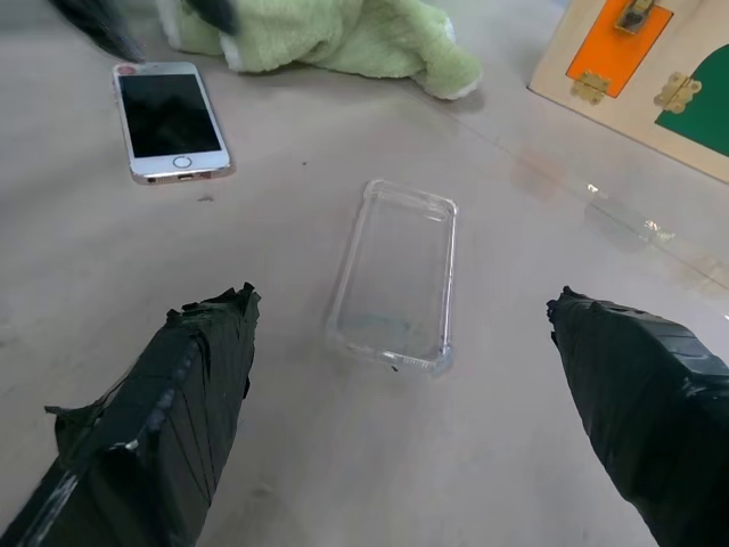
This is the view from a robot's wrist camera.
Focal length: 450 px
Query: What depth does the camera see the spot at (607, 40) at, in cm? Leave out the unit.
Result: 35.8
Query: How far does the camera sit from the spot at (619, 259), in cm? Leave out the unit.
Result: 28.2
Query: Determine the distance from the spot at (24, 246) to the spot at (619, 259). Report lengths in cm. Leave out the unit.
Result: 32.4
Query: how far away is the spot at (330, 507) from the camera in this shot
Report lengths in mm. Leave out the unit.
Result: 154
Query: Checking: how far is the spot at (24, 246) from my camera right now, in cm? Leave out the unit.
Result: 19.7
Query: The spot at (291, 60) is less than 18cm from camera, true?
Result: No
